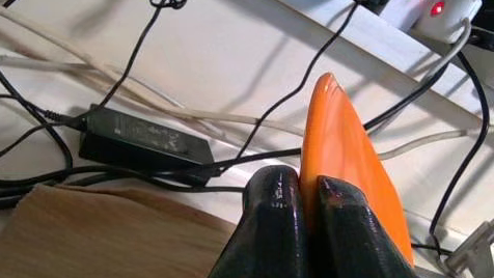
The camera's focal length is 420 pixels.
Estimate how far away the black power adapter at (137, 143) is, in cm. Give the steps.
Actual span ≈ 13.1 cm
Edge pixels: (82, 130), (211, 162)
Span in pixels = √((211 - 82)² + (162 - 130)²) = 133 px
Distance = focal length × actual span / span in pixels = 420 × 13.1 / 133 = 41.4 cm
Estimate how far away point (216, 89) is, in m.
0.468
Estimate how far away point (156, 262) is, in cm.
33.4
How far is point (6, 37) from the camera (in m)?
0.393
